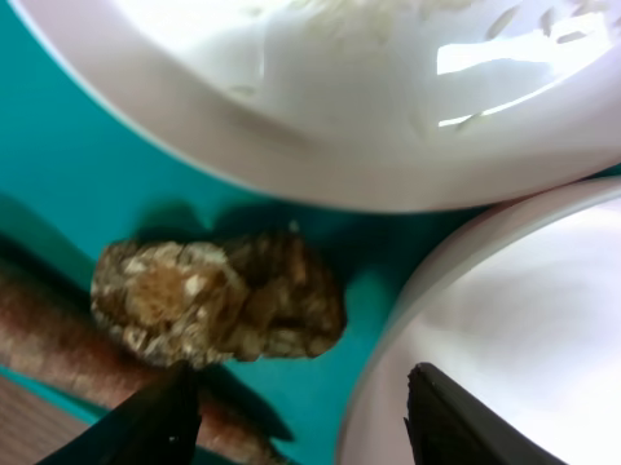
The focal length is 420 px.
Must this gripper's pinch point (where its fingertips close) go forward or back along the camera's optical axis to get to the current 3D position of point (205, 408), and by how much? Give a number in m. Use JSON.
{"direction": "forward", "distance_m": 0.030}

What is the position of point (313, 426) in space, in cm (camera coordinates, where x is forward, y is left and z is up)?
(13.1, -0.1, -6.1)

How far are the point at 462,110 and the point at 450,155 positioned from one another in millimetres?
11

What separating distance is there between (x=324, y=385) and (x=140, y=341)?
5.5 cm

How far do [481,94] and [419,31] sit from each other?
0.065 feet

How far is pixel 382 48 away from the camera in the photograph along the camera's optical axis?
9.6cm

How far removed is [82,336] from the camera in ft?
0.383

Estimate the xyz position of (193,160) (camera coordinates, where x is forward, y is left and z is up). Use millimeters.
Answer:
(92, 26, 16)

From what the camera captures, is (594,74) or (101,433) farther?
(594,74)

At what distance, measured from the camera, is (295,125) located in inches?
4.05

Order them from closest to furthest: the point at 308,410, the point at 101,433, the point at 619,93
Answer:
the point at 101,433
the point at 619,93
the point at 308,410

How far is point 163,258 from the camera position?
0.108 metres

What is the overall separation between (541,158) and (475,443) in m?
0.057

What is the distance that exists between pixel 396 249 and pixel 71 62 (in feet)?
0.294

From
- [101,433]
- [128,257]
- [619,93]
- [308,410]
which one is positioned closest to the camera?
[101,433]

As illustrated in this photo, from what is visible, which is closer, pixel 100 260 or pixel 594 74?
pixel 594 74

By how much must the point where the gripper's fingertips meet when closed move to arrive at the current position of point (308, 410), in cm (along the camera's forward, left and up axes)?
(3.5, -0.2, -2.0)

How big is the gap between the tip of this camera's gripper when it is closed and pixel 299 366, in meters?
0.032

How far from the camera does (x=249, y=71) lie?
0.102 meters

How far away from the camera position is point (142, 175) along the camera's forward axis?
117mm

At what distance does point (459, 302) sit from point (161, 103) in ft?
0.294

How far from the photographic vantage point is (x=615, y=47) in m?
0.088

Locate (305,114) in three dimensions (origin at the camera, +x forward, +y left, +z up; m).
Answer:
(0.102, 0.001, 0.029)

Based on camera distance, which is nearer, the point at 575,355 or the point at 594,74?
the point at 594,74

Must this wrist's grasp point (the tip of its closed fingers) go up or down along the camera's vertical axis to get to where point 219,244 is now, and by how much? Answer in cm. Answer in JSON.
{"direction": "up", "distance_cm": 3.1}

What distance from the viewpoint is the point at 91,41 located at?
0.095 meters

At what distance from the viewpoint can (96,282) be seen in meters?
0.112
